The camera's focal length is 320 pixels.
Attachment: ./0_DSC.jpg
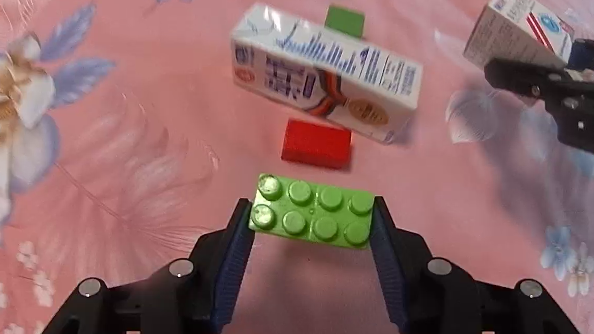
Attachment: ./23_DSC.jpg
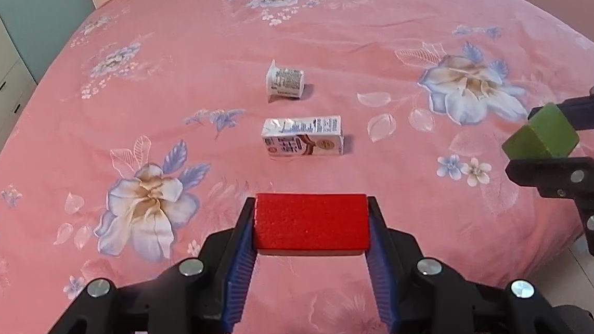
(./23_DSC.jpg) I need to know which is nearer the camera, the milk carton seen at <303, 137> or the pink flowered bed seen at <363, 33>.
The milk carton.

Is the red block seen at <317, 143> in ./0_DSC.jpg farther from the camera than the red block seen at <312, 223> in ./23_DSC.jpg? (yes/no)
Yes.

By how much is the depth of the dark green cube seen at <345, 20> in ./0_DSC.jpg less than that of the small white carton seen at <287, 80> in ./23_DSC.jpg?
33.2 cm.

